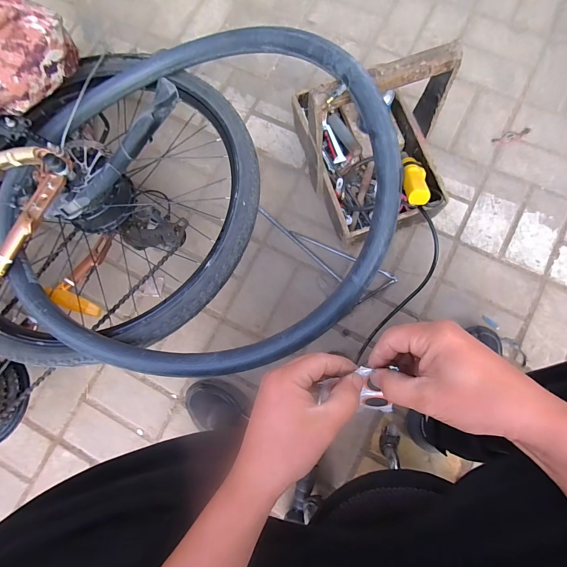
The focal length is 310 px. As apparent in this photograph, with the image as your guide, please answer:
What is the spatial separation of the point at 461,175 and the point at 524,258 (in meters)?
0.233

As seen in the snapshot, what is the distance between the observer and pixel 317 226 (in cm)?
71.5

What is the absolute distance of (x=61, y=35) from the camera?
1.836ft

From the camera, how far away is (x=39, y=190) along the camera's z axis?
1.735 ft

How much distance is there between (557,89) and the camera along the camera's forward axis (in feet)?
2.330

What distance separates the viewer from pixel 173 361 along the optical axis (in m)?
0.443

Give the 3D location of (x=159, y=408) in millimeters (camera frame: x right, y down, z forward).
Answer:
(-272, 280, 688)

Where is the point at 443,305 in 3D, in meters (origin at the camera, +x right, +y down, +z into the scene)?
(0.349, 0.048, 0.650)

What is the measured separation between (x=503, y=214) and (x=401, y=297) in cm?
29.8

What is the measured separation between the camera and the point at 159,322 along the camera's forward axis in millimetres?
498

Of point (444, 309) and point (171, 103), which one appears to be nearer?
point (171, 103)

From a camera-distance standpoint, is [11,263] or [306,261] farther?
[306,261]

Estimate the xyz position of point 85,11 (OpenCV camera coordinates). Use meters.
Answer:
(-0.552, -0.764, 0.920)

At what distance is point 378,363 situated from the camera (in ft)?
0.854

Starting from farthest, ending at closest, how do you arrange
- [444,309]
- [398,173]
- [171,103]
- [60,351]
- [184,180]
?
[184,180], [444,309], [171,103], [60,351], [398,173]

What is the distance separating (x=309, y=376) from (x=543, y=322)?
0.639 meters

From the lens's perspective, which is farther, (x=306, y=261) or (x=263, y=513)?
(x=306, y=261)

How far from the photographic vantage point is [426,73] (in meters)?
0.472

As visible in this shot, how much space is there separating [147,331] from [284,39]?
0.508m

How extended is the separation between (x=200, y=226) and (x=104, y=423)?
500 millimetres

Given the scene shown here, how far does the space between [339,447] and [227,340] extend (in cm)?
32.5

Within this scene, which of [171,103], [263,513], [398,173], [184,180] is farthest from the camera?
[184,180]

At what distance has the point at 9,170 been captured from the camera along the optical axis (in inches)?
22.44
